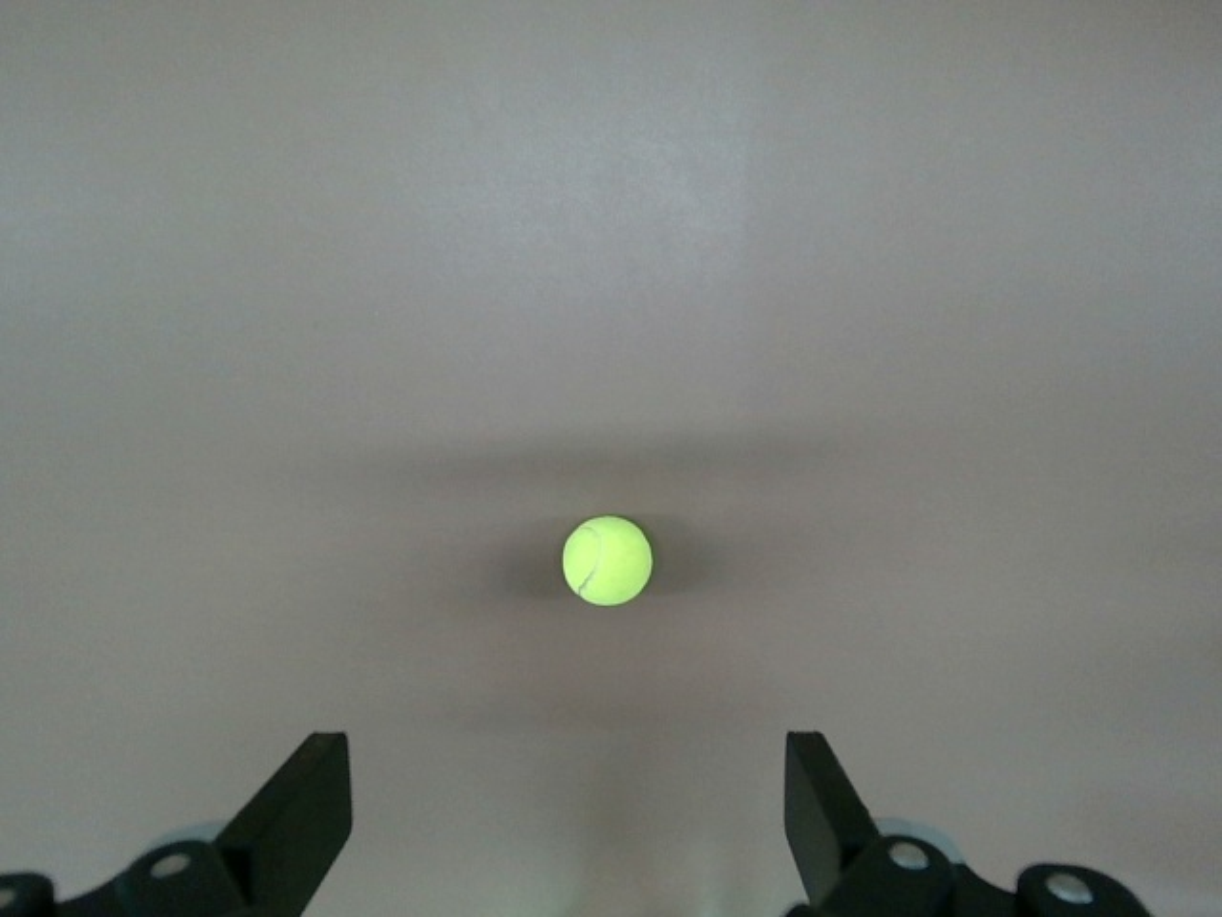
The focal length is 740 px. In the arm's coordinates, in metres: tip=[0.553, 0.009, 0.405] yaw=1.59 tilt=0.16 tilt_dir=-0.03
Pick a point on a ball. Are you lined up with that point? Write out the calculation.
Ball: at (606, 556)
Spot straight below the gripper: (607, 413)
Offset right in the image ≈ -0.002 m
Offset up in the image ≈ -0.085 m
Image right, in the arm's axes = (cos(yaw), sin(yaw)) = (cos(1.59), sin(1.59)) = (-0.019, 1.000)
Image up, in the arm's axes = (-sin(yaw), cos(yaw)) = (-1.000, -0.019)
Move = offset right × image right + offset up × image up = -0.002 × (-0.019, 1.000) + (-0.085) × (-1.000, -0.019) = (0.085, 0.000) m
New position = tip + move = (0.553, 0.009) + (0.085, 0.000) = (0.638, 0.009) m
Distance to move = √(0.085² + 0.000²) = 0.085 m
Lined up (within 0.02 m)? 0.085 ≥ 0.02, so no
